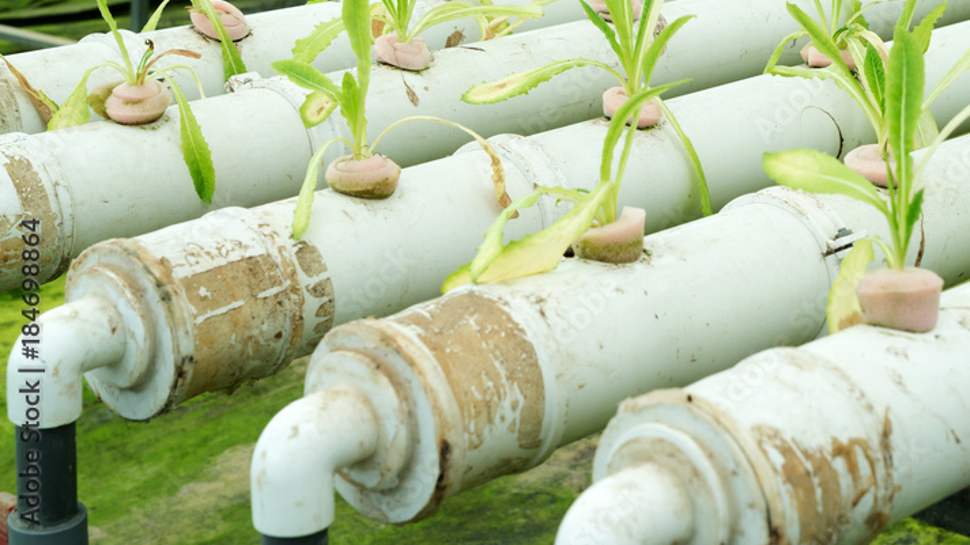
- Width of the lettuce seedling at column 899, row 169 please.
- 0.11 meters
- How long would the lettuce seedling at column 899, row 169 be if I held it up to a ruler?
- 0.21 meters
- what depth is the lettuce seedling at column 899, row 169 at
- 1.35 meters
